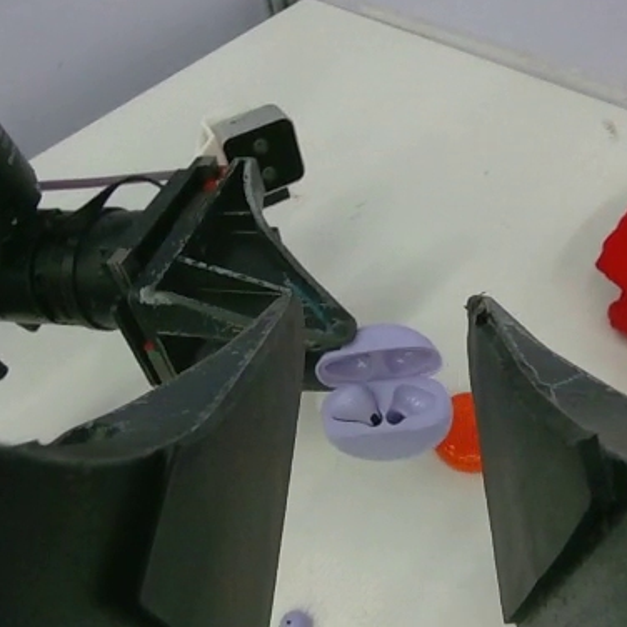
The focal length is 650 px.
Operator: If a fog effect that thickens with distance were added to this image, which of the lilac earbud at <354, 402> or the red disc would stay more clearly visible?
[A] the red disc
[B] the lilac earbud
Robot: [B] the lilac earbud
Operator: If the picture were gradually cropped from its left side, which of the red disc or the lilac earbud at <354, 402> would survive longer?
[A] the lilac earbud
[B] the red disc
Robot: [B] the red disc
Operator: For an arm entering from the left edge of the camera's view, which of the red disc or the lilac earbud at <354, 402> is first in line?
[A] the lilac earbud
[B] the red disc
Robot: [A] the lilac earbud
